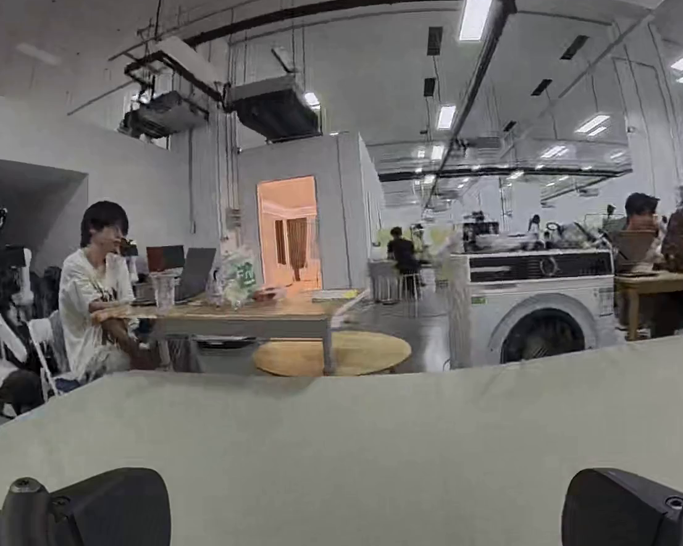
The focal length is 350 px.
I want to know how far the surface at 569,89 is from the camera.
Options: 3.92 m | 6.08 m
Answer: 6.08 m
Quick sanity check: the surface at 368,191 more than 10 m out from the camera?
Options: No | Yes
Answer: No
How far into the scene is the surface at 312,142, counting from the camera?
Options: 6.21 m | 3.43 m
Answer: 6.21 m
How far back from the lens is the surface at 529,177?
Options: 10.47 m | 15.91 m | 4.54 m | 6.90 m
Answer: 6.90 m
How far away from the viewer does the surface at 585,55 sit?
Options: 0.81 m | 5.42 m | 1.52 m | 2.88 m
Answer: 5.42 m
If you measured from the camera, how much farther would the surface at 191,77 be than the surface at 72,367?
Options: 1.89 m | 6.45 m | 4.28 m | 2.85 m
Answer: 2.85 m
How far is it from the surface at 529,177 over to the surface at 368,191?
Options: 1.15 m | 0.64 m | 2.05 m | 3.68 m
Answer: 3.68 m
